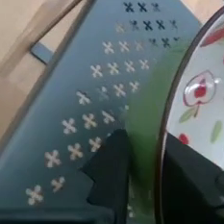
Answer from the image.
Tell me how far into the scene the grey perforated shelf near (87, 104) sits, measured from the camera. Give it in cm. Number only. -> 14.6
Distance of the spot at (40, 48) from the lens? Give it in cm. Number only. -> 30.9
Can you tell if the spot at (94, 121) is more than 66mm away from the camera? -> Yes
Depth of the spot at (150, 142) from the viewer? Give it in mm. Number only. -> 91
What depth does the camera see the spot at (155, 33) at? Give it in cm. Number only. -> 18.3
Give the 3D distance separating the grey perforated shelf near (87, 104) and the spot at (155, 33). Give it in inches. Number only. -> 2.7
